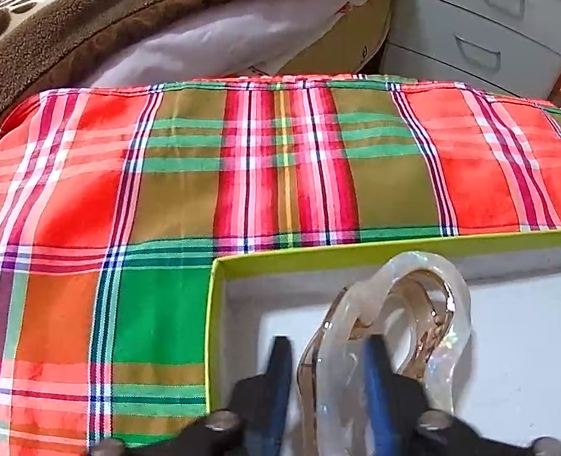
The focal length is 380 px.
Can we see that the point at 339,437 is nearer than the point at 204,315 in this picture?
Yes

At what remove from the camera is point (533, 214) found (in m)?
0.185

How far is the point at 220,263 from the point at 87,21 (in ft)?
1.114

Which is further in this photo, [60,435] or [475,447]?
[60,435]

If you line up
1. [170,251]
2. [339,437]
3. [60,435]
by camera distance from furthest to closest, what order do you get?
[170,251] → [60,435] → [339,437]

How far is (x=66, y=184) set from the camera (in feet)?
0.603

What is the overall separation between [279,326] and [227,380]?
0.032 meters

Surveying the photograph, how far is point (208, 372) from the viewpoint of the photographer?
4.29 inches

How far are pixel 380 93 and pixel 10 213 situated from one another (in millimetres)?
241

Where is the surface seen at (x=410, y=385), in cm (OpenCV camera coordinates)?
(3.2, 4.0, 8.7)

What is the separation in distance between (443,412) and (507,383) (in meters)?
0.087

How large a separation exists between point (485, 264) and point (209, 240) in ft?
0.412

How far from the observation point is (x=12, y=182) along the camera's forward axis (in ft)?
0.620

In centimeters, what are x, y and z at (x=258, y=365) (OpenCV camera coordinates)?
(-0.9, 5.2, 13.9)

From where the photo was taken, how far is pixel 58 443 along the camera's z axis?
0.116m

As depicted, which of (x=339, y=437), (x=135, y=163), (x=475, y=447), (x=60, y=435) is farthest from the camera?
(x=135, y=163)

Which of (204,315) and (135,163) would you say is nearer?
(204,315)

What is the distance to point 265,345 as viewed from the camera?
14.4 centimetres

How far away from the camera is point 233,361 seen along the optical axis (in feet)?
0.441

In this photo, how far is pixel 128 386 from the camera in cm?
13.3

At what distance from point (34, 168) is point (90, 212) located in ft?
0.206

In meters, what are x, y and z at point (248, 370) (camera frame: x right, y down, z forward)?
(-0.013, 0.053, 0.137)

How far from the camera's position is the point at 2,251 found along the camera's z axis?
0.160 meters
